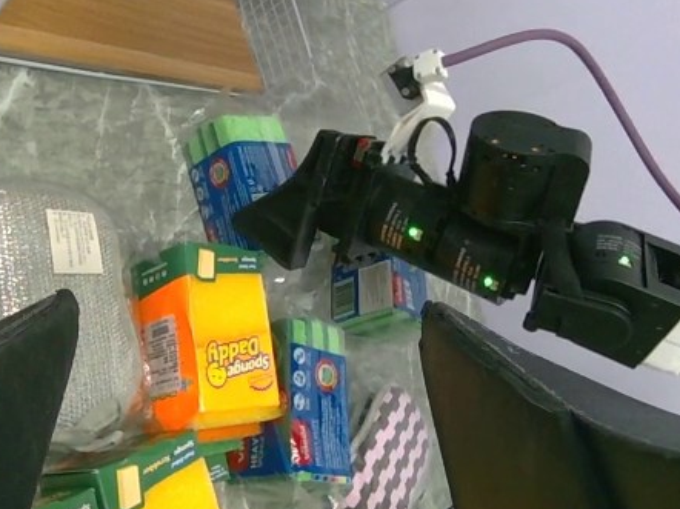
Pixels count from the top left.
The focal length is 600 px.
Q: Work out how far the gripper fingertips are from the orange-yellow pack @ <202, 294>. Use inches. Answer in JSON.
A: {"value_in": 10.2}
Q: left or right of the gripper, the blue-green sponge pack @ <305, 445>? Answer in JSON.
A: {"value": "right"}
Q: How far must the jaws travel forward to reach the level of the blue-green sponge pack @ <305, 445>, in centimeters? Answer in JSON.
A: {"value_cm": 7.5}
